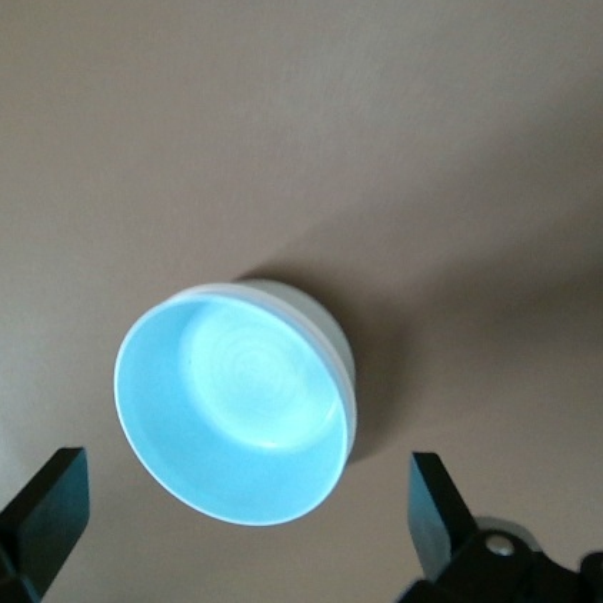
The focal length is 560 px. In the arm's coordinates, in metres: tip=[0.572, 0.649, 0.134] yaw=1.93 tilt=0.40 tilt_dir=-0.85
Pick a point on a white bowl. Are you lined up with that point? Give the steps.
White bowl: at (332, 347)
Where the gripper would land: (362, 316)
Offset right in the image ~ -0.004 m
Offset up in the image ~ -0.001 m
Image right, in the arm's axes = (cos(yaw), sin(yaw)) = (cos(1.93), sin(1.93)) = (-0.352, 0.936)
Image up, in the arm's axes = (-sin(yaw), cos(yaw)) = (-0.936, -0.352)
Move = offset right * image right + offset up * image up = -0.004 * (-0.352, 0.936) + (-0.001) * (-0.936, -0.352) = (0.002, -0.003) m
Target = tip + move = (0.572, 0.649) + (0.002, -0.003) = (0.574, 0.646) m
Length of the move = sqrt(0.002**2 + (-0.003)**2) = 0.004 m
Lined up (within 0.02 m)? 0.004 < 0.02, so yes
